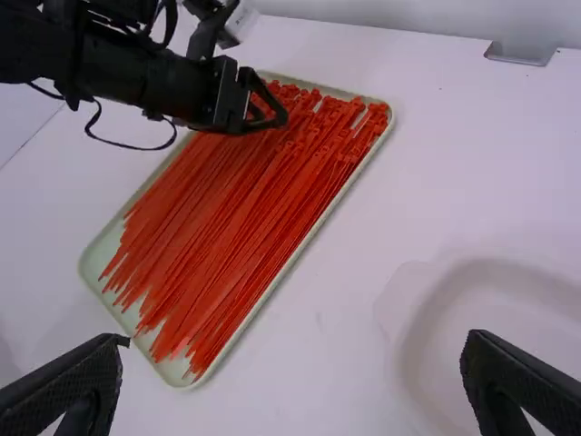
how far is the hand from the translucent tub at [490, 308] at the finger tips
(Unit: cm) Around 23.9 cm to the translucent tub at [490, 308].
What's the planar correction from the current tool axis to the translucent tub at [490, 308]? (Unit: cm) Move the gripper 15.3 cm right and 10.7 cm down.
